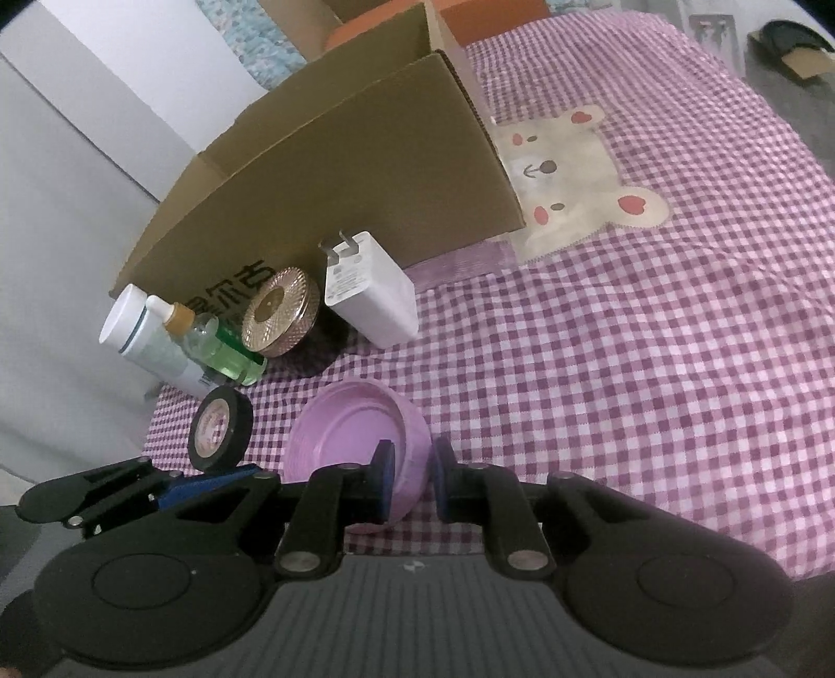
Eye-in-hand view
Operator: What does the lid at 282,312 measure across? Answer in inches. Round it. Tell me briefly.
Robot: I'd estimate 2 inches.
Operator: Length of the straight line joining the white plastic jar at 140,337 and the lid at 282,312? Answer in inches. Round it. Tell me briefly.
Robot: Roughly 5 inches.
